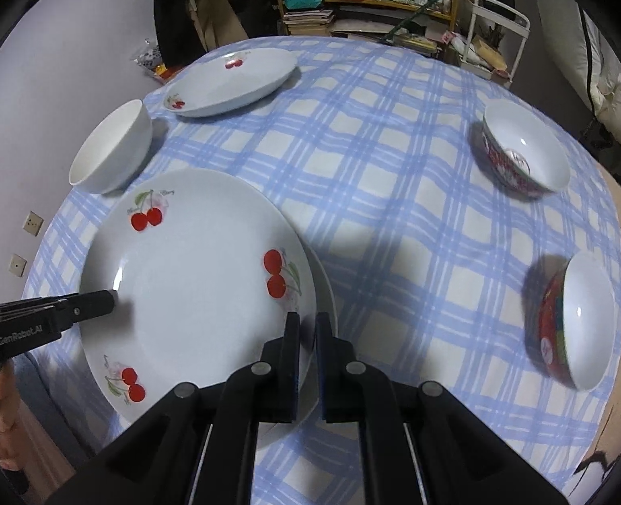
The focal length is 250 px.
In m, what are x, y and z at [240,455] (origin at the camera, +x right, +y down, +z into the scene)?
(-0.016, 0.046, 0.040)

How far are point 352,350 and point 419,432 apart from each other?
4.2 centimetres

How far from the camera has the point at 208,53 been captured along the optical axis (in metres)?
0.414

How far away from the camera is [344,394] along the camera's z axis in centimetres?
6.8

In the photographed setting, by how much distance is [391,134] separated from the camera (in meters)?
0.214

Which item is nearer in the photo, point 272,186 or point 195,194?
point 195,194

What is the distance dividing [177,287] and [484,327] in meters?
0.225

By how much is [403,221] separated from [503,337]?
12.1cm

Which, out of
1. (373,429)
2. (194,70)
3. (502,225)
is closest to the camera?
(373,429)

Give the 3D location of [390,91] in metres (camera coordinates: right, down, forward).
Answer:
(0.098, -0.196, 0.244)

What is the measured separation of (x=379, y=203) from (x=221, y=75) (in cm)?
32.8

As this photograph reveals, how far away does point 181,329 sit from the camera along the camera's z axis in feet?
0.498

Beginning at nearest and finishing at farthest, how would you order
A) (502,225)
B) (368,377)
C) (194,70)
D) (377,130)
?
(368,377) → (502,225) → (377,130) → (194,70)

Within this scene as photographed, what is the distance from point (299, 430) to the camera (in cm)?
13.2

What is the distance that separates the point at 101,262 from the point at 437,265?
0.855ft

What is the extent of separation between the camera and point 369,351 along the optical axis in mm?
149

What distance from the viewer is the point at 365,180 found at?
0.646 ft

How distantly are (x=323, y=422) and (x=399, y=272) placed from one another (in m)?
0.114

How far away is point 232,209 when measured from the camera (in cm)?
15.1

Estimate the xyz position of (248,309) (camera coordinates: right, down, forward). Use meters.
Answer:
(-0.039, 0.036, 0.150)

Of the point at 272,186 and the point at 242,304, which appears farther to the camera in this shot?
the point at 272,186

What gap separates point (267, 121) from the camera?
0.757 feet

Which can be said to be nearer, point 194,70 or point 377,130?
point 377,130
